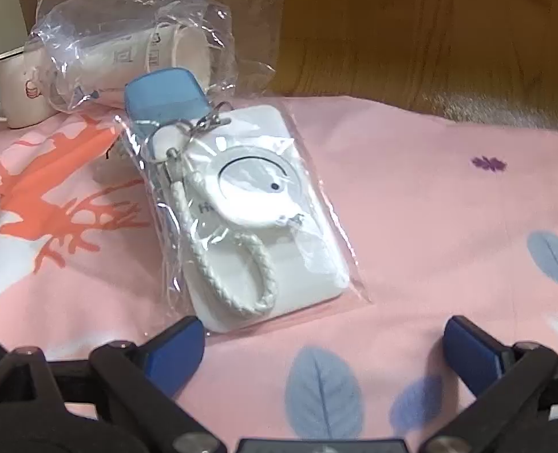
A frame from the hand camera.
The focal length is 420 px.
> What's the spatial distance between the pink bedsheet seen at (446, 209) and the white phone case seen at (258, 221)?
Roughly 11.1 centimetres.
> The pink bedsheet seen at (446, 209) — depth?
Its depth is about 22.2 centimetres.
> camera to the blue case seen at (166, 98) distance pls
Depth: 24.8 centimetres.
